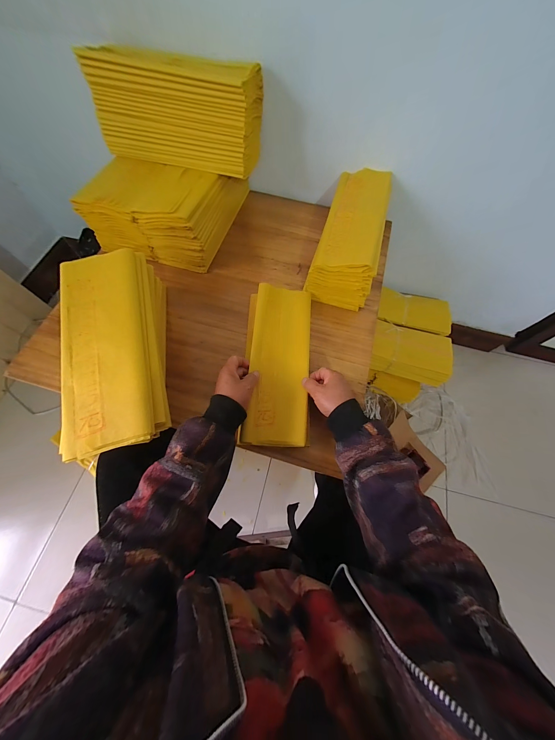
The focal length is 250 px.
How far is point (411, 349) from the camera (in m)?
0.736
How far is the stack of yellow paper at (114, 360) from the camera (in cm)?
42.3
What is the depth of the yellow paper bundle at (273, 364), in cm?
47.4
